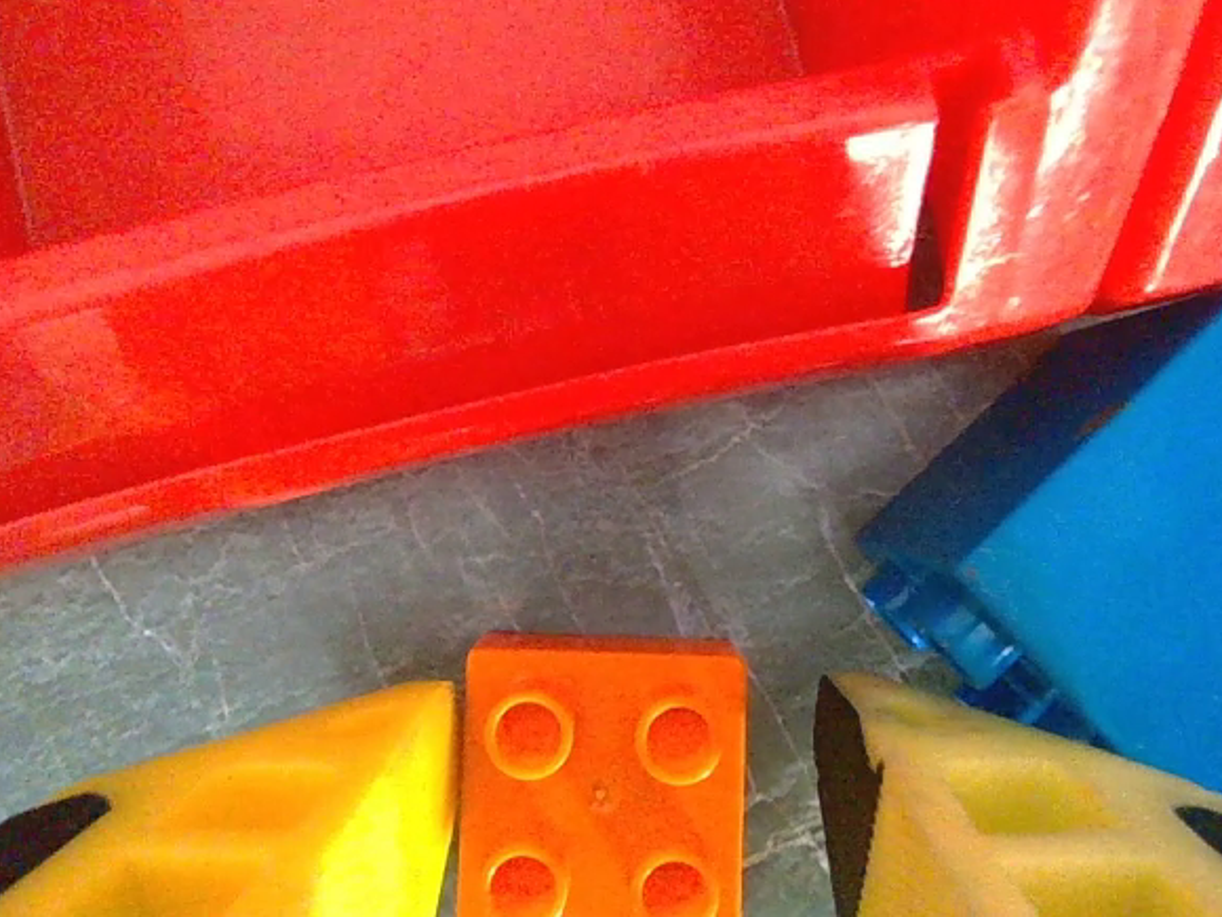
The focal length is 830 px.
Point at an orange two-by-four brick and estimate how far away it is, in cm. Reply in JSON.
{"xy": [603, 759], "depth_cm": 9.0}
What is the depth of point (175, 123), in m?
0.102
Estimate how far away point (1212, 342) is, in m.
0.073
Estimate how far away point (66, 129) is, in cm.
10.2
